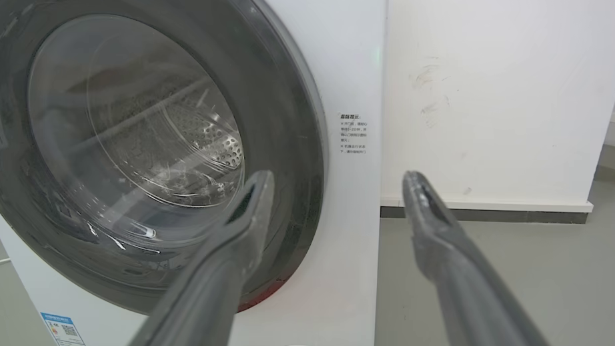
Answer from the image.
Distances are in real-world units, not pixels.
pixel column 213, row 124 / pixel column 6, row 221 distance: 355 mm
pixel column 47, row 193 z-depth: 493 mm
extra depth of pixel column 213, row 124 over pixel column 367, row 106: 87 mm
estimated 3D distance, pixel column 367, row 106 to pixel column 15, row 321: 988 mm
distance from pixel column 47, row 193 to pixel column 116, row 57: 234 mm
